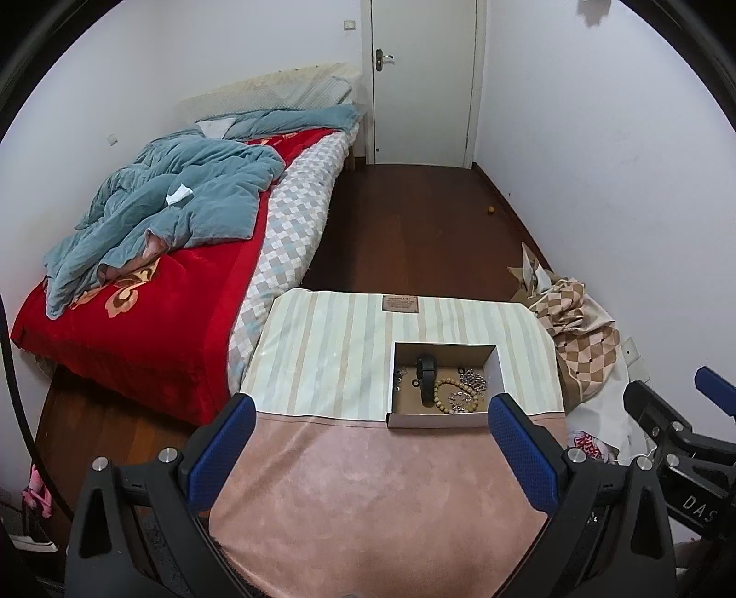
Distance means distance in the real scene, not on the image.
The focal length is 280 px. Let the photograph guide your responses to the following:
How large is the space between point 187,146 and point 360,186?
130.2cm

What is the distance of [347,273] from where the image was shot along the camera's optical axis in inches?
51.60

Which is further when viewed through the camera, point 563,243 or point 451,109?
point 451,109

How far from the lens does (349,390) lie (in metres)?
0.465

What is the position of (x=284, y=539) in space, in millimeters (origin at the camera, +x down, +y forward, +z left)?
(332, 301, 126)

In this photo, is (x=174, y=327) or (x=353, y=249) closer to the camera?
(x=174, y=327)

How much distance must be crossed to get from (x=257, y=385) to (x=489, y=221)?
1651mm

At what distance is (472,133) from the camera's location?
1.915 meters

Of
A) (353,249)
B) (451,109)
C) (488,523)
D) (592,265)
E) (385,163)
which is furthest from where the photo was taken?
(385,163)

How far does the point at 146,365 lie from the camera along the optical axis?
1.570ft

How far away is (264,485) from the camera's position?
355 millimetres

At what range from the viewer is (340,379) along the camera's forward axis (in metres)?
0.478

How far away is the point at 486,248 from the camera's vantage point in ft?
4.714

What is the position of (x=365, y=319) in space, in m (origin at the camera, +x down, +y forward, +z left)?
(0.012, 0.562, 0.011)

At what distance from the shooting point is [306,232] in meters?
0.769

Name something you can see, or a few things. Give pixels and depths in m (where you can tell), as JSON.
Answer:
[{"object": "cloth-covered table", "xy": [368, 482], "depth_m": 0.365}, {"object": "black watch band", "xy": [426, 376]}, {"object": "bed", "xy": [161, 275], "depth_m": 0.583}, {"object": "wooden bead bracelet", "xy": [448, 393]}, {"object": "silver chain", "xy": [474, 380]}, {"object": "white door", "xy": [423, 83], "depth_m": 1.614}]

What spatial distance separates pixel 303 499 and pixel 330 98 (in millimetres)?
2255

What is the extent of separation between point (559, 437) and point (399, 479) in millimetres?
295
